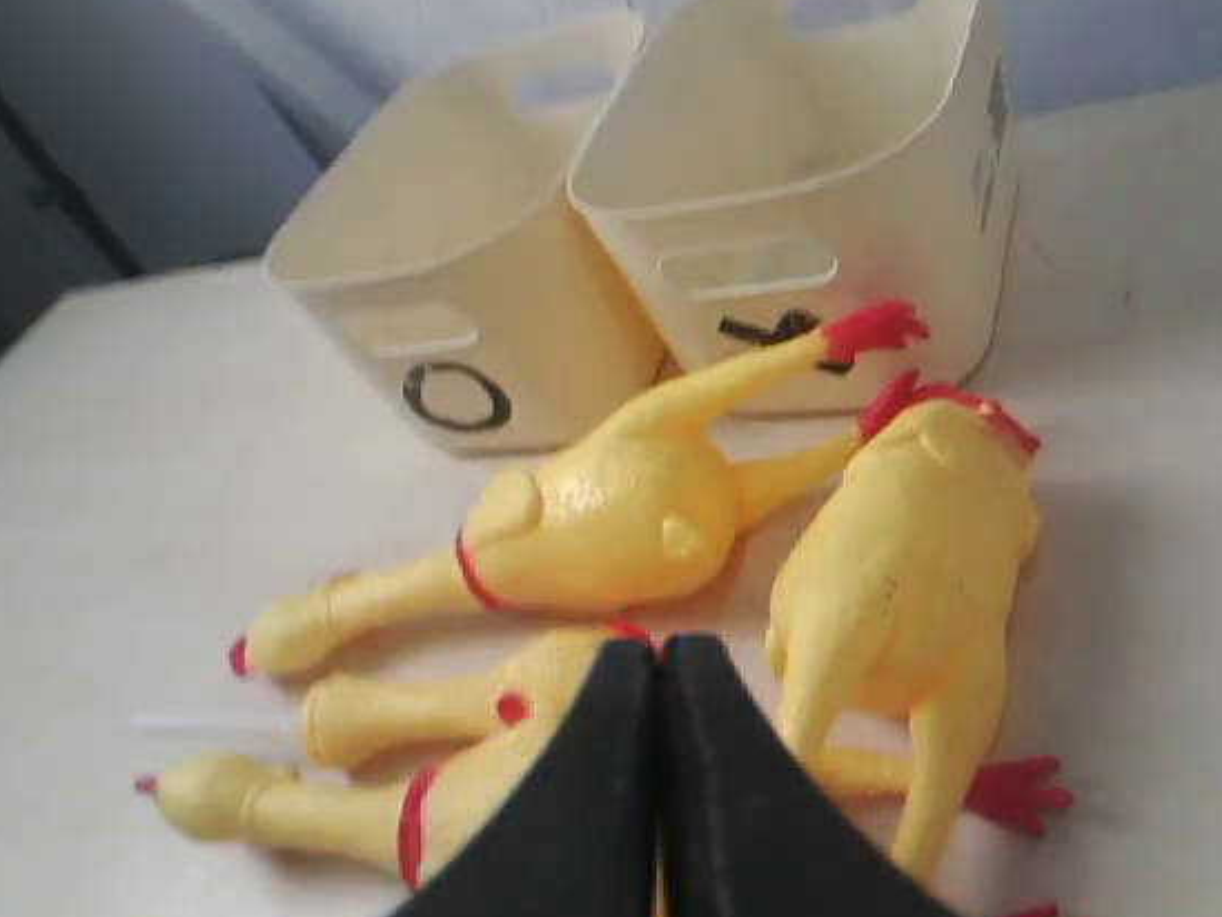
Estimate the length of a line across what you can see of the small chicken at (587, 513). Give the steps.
Actual size ~ 7.0 cm
Edges: (555, 455), (637, 601)
Size in the image = sqrt((637 - 555)**2 + (601 - 455)**2) = 167 px
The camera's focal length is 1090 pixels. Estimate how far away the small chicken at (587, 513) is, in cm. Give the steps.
Distance = focal length * actual size / size in the image = 1090 * 7.0 / 167 = 45.7 cm
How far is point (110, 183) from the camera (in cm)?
145.9
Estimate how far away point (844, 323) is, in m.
0.450
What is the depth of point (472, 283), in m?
0.506
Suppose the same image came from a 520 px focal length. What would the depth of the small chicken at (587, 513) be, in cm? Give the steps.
Distance = focal length * actual size / size in the image = 520 * 7.0 / 167 = 21.8 cm
